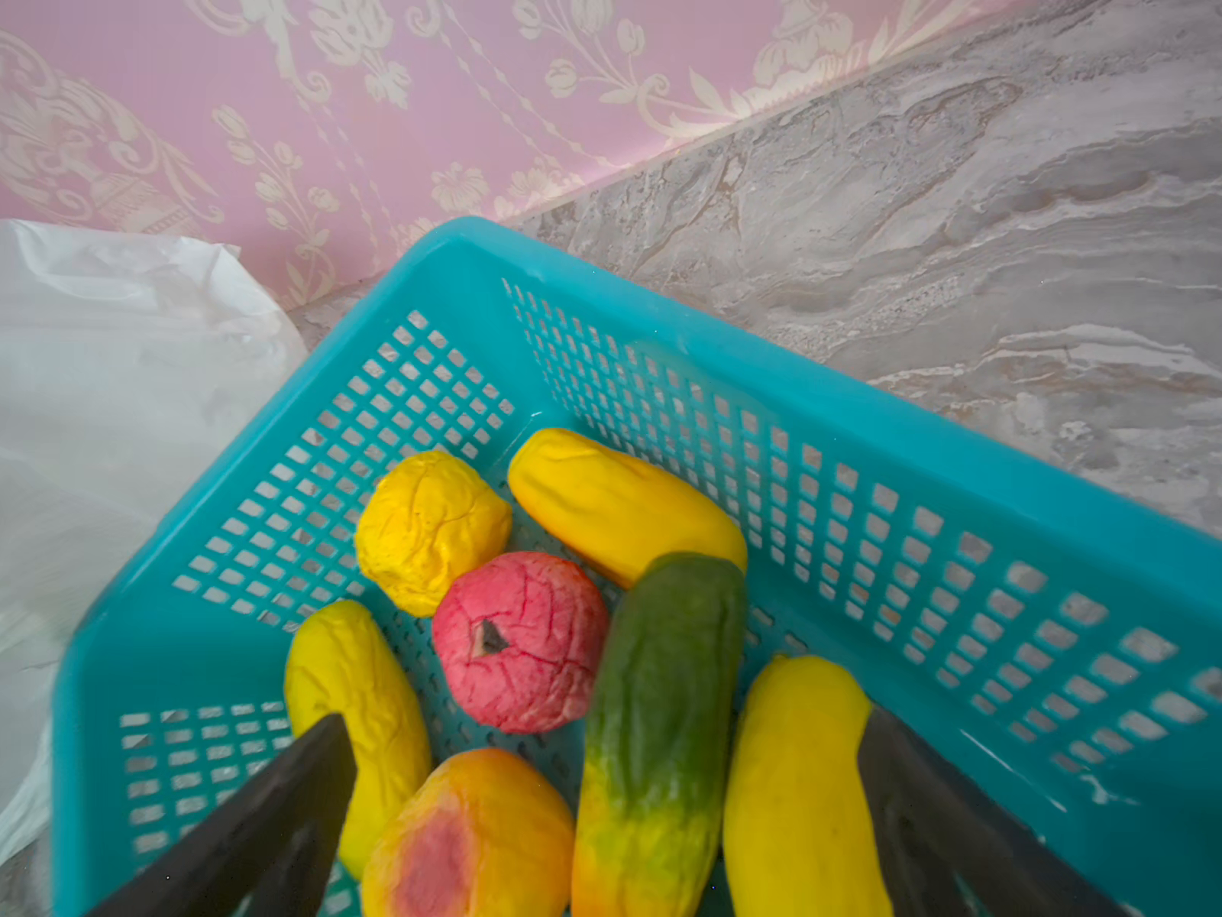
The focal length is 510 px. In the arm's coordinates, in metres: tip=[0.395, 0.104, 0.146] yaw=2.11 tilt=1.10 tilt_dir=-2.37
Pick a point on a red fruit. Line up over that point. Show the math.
Red fruit: pixel (523, 616)
Where the gripper would land: (690, 769)
Error right in the image ≈ -0.066 m
Error up in the image ≈ 0.050 m
Image right, in the arm's axes = (cos(yaw), sin(yaw)) = (cos(2.11), sin(2.11)) = (-0.513, 0.858)
Image up, in the arm's axes = (-sin(yaw), cos(yaw)) = (-0.858, -0.513)
Move = error right × image right + error up × image up = -0.066 × (-0.513, 0.858) + 0.050 × (-0.858, -0.513) = (-0.009, -0.082) m
Goal = tip + move = (0.395, 0.104) + (-0.009, -0.082) = (0.386, 0.022) m
Distance to move = √((-0.009)² + (-0.082)²) = 0.082 m
Lined up to begin with (within 0.02 m)? 0.082 ≥ 0.02, so no
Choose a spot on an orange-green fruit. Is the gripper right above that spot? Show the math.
Orange-green fruit: pixel (615, 507)
Where the gripper would land: (690, 769)
Error right in the image ≈ -0.031 m
Error up in the image ≈ 0.092 m
Image right, in the arm's axes = (cos(yaw), sin(yaw)) = (cos(2.11), sin(2.11)) = (-0.513, 0.858)
Image up, in the arm's axes = (-sin(yaw), cos(yaw)) = (-0.858, -0.513)
Move = error right × image right + error up × image up = -0.031 × (-0.513, 0.858) + 0.092 × (-0.858, -0.513) = (-0.063, -0.074) m
Goal = tip + move = (0.395, 0.104) + (-0.063, -0.074) = (0.332, 0.030) m
Distance to move = √((-0.063)² + (-0.074)²) = 0.097 m
Lined up (within 0.02 m)? 0.097 ≥ 0.02, so no
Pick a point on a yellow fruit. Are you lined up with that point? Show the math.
Yellow fruit: pixel (437, 520)
Where the gripper would land: (690, 769)
Error right in the image ≈ -0.117 m
Error up in the image ≈ 0.097 m
Image right, in the arm's axes = (cos(yaw), sin(yaw)) = (cos(2.11), sin(2.11)) = (-0.513, 0.858)
Image up, in the arm's axes = (-sin(yaw), cos(yaw)) = (-0.858, -0.513)
Move = error right × image right + error up × image up = -0.117 × (-0.513, 0.858) + 0.097 × (-0.858, -0.513) = (-0.023, -0.150) m
Goal = tip + move = (0.395, 0.104) + (-0.023, -0.150) = (0.372, -0.046) m
Distance to move = √((-0.023)² + (-0.150)²) = 0.152 m
Lined up (within 0.02 m)? 0.152 ≥ 0.02, so no
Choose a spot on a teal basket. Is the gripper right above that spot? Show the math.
Teal basket: pixel (1098, 657)
Where the gripper would land: (690, 769)
Error right in the image ≈ 0.099 m
Error up in the image ≈ 0.020 m
Image right, in the arm's axes = (cos(yaw), sin(yaw)) = (cos(2.11), sin(2.11)) = (-0.513, 0.858)
Image up, in the arm's axes = (-sin(yaw), cos(yaw)) = (-0.858, -0.513)
Move = error right × image right + error up × image up = 0.099 × (-0.513, 0.858) + 0.020 × (-0.858, -0.513) = (-0.068, 0.075) m
Goal = tip + move = (0.395, 0.104) + (-0.068, 0.075) = (0.327, 0.179) m
Distance to move = √((-0.068)² + 0.075²) = 0.101 m
Lined up (within 0.02 m)? 0.101 ≥ 0.02, so no
